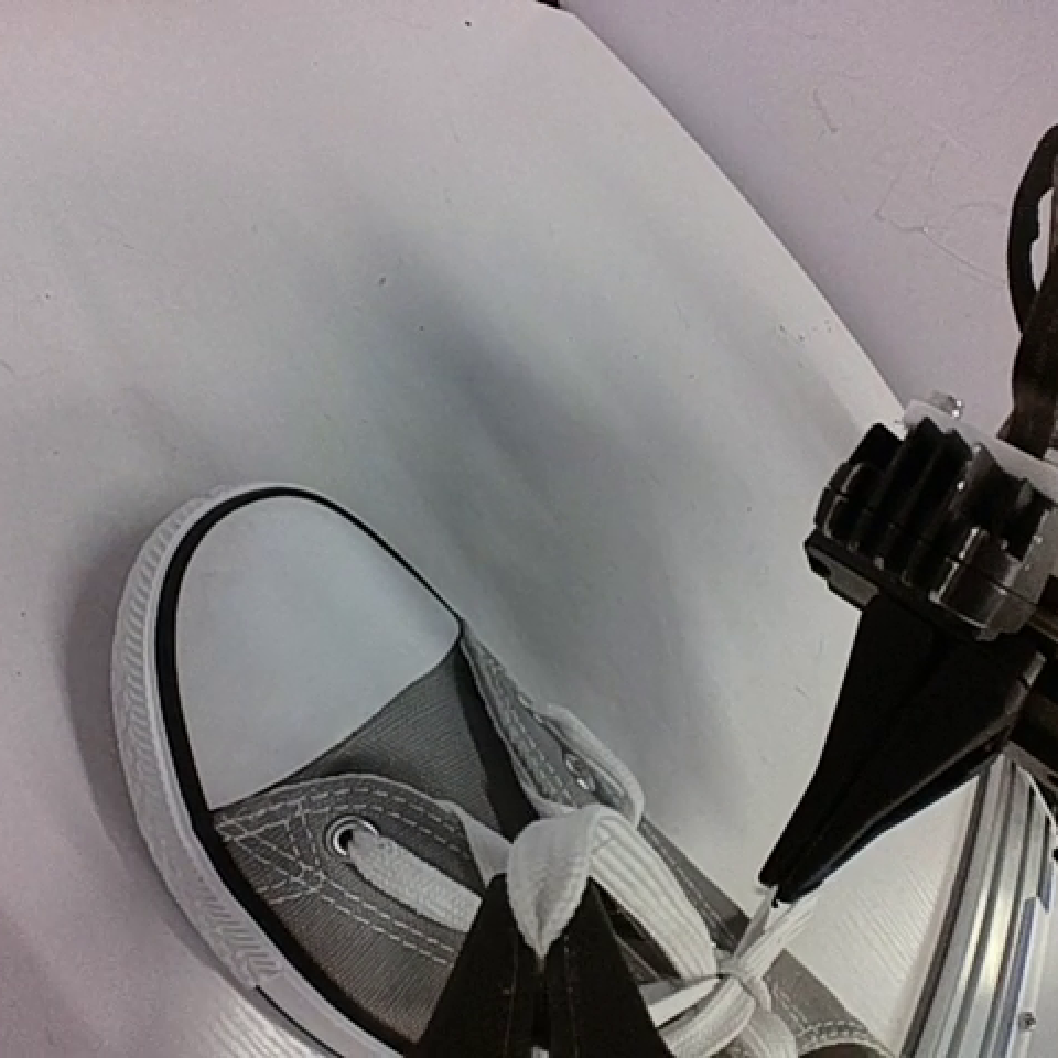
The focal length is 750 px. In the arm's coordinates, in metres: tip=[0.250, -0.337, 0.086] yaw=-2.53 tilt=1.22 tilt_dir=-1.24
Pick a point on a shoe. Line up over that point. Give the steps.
Shoe: pixel (413, 854)
Going straight down, the gripper lands at: (399, 924)
Gap right in the picture ≈ 0.000 m
Gap up in the picture ≈ 0.014 m
Picture right, in the arm's axes = (cos(yaw), sin(yaw)) = (cos(-2.53), sin(-2.53)) = (-0.819, -0.574)
Picture up, in the arm's axes = (-sin(yaw), cos(yaw)) = (0.574, -0.819)
Move = gap right × picture right + gap up × picture up = 0.000 × (-0.819, -0.574) + 0.014 × (0.574, -0.819) = (0.008, -0.011) m
Target = tip + move = (0.250, -0.337) + (0.008, -0.011) = (0.258, -0.348) m
Length of the move = √(0.008² + (-0.011)²) = 0.014 m
Lined up already (within 0.02 m)? 0.014 < 0.02, so yes
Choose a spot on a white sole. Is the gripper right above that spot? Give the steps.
White sole: pixel (261, 968)
Going straight down, the gripper lands at: (399, 924)
Gap right in the picture ≈ -0.021 m
Gap up in the picture ≈ -0.012 m
Picture right, in the arm's axes = (cos(yaw), sin(yaw)) = (cos(-2.53), sin(-2.53)) = (-0.819, -0.574)
Picture up, in the arm's axes = (-sin(yaw), cos(yaw)) = (0.574, -0.819)
Move = gap right × picture right + gap up × picture up = -0.021 × (-0.819, -0.574) + (-0.012) × (0.574, -0.819) = (0.010, 0.022) m
Target = tip + move = (0.250, -0.337) + (0.010, 0.022) = (0.260, -0.315) m
Length of the move = √(0.010² + 0.022²) = 0.024 m
Lined up (within 0.02 m)? 0.024 ≥ 0.02, so no
